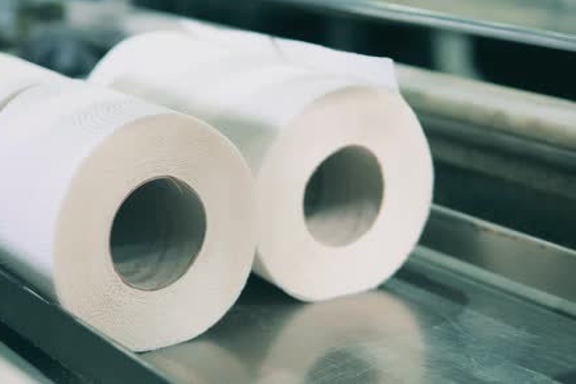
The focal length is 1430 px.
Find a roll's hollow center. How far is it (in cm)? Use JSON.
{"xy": [157, 234], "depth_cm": 57.6}
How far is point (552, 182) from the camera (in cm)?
63.8
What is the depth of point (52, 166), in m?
0.51
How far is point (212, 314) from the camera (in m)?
0.56
